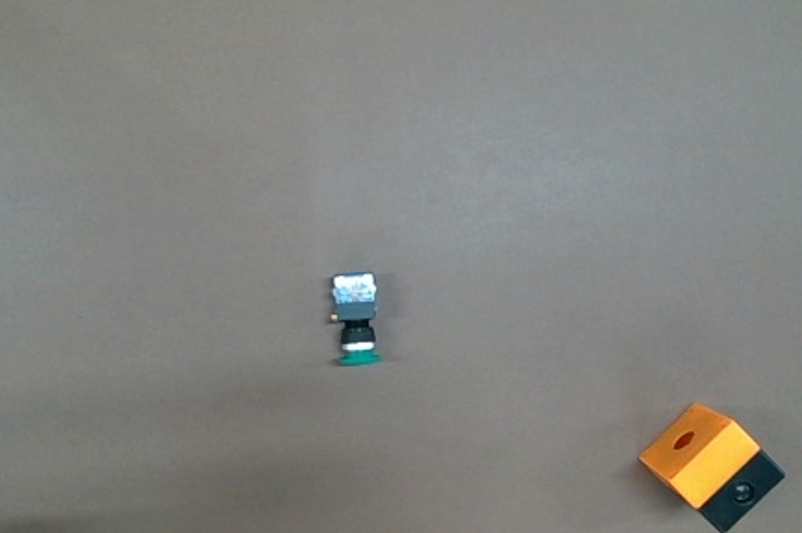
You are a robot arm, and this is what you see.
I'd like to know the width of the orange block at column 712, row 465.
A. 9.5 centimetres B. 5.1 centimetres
A
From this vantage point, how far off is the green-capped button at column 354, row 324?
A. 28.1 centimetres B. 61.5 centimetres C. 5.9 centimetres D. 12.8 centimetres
B
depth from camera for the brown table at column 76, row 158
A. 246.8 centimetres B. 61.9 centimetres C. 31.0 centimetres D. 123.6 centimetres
B
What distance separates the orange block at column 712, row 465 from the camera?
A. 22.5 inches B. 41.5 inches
A
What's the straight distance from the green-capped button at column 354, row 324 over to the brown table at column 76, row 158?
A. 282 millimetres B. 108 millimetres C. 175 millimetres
A
